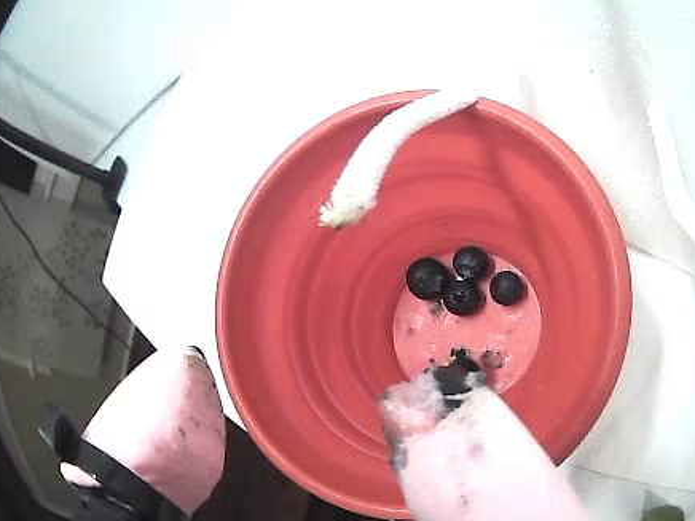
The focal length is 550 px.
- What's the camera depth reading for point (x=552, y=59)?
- roughly 14.9 cm
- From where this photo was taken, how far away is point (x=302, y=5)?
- roughly 16.0 cm
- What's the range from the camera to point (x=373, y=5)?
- roughly 15.7 cm
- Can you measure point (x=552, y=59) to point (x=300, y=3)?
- roughly 7.2 cm
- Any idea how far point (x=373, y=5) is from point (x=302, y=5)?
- roughly 2.1 cm
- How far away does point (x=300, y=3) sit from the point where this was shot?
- roughly 16.0 cm
